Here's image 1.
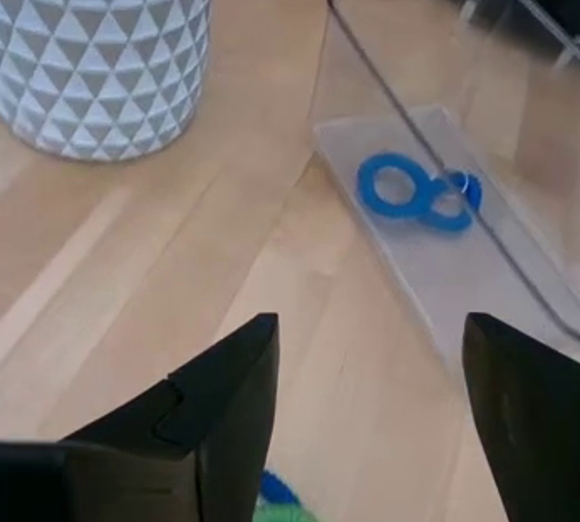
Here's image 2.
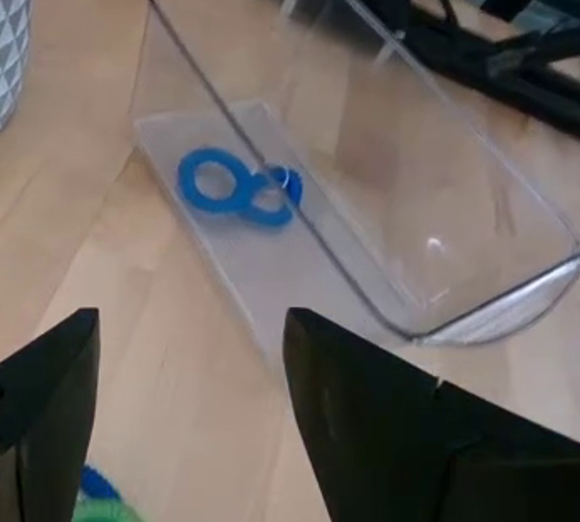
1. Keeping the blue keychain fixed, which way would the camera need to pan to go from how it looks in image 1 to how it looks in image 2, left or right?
Right.
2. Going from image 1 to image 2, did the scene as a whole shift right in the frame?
No.
